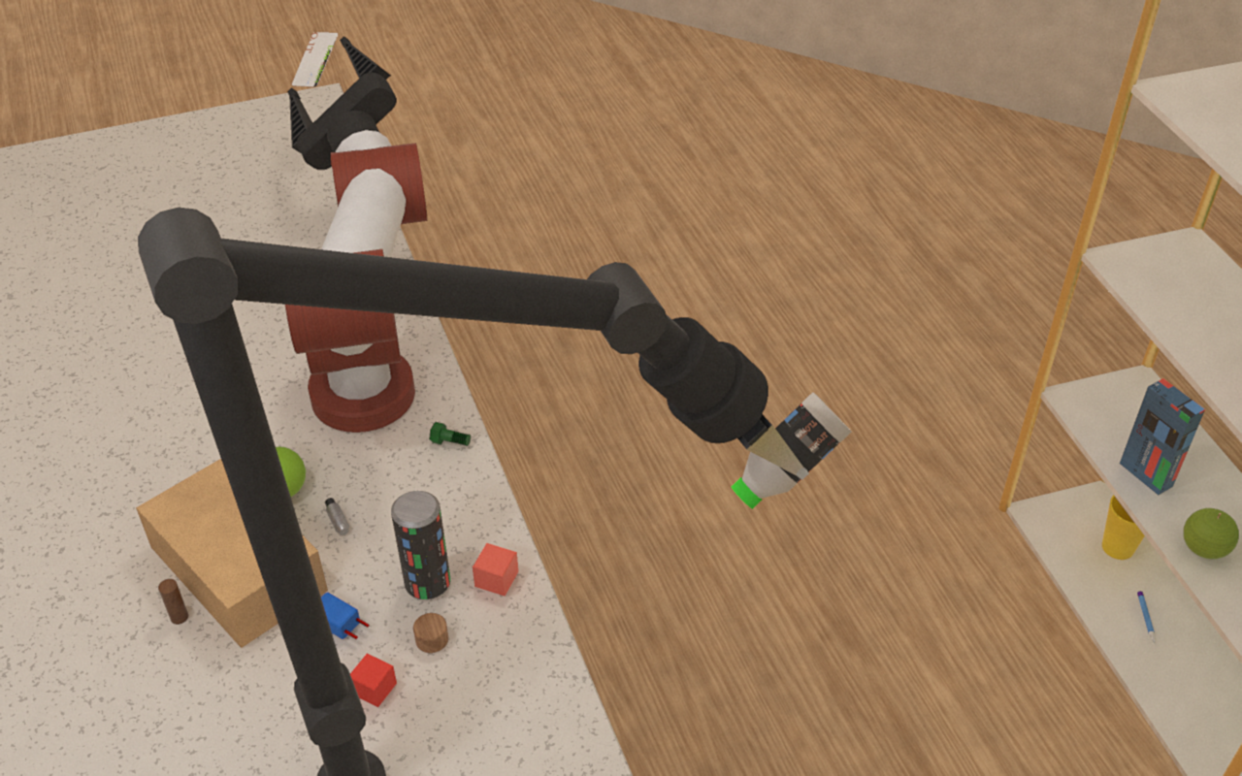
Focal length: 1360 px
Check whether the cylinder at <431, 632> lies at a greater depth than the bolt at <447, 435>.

no

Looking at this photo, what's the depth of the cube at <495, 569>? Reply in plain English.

The photo places the cube at <495, 569> at a depth of 1.52 m.

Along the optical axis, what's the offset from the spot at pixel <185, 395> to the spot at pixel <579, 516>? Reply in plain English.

With the spot at pixel <185, 395> set to zero depth, the spot at pixel <579, 516> sits at 0.81 m.

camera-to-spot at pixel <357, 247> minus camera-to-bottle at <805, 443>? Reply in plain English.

Taking the bottle at <805, 443> as the reference, the spot at pixel <357, 247> is farther away by 0.27 m.

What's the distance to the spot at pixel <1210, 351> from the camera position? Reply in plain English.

The spot at pixel <1210, 351> sits 1.99 m from the camera.

